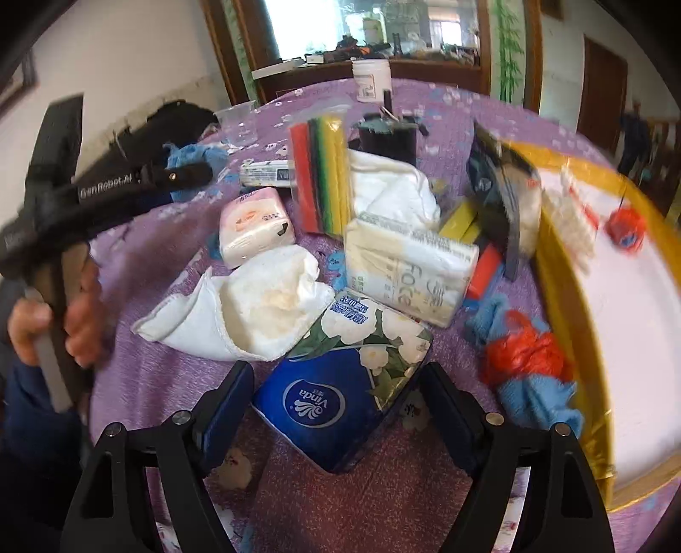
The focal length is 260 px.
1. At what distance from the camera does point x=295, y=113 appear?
Around 483 millimeters.
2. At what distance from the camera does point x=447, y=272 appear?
Around 107 millimeters.
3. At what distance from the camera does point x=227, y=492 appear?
Around 87 millimeters.
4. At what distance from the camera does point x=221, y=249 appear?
Around 175 millimeters.
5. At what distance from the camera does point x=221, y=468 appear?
Around 94 millimeters.
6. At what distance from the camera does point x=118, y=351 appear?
Around 144 millimeters.
